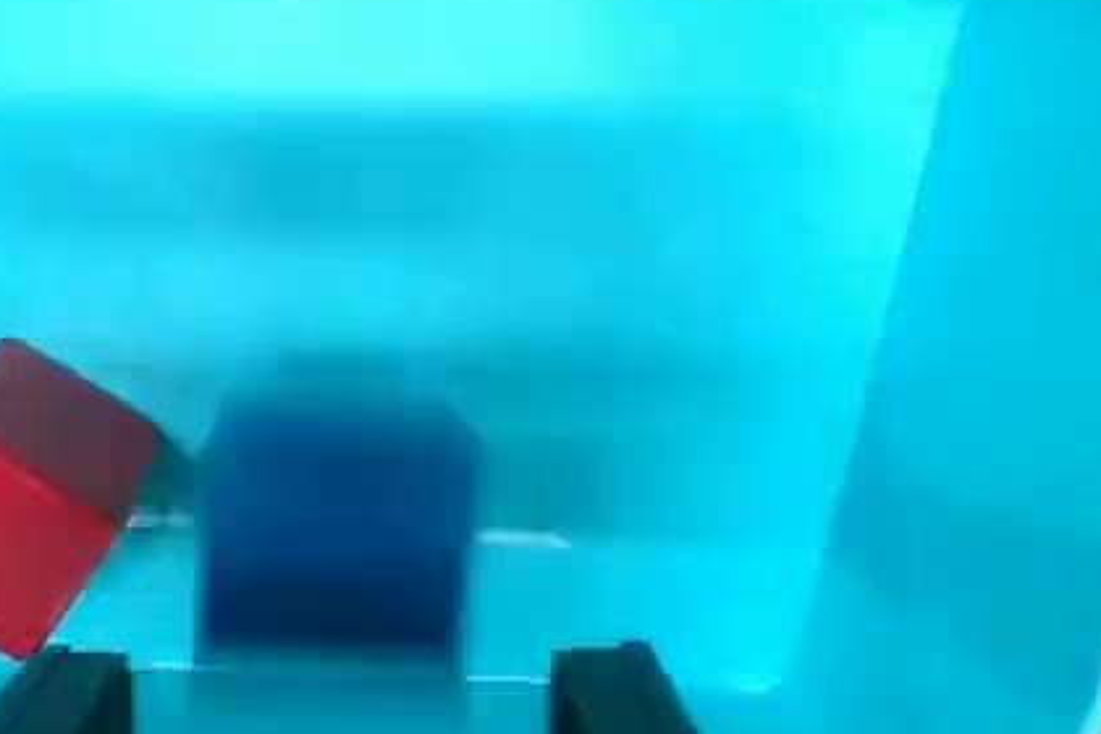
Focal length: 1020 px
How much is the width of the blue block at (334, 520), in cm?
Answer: 6.8
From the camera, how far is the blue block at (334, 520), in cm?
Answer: 25.0
